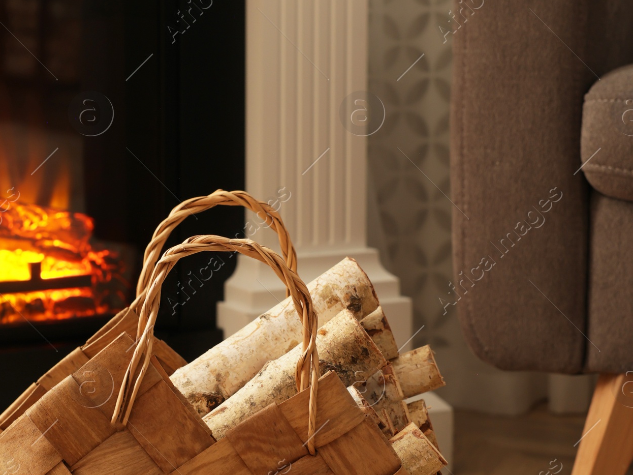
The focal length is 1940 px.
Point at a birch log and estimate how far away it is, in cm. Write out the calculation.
Pixel: (271, 336)
Edges: (184, 392), (366, 275)
Apparent size = sqrt((366 - 184)**2 + (392 - 275)**2) = 216 px
Actual size ~ 16.1 cm
Distance from the camera = focal length * actual size / apparent size = 1940 * 16.1 / 216 = 144.6 cm
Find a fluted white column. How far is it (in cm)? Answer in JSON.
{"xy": [307, 35], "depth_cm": 210.6}
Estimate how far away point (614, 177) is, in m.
1.630
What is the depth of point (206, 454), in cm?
129.6
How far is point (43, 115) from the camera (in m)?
2.073
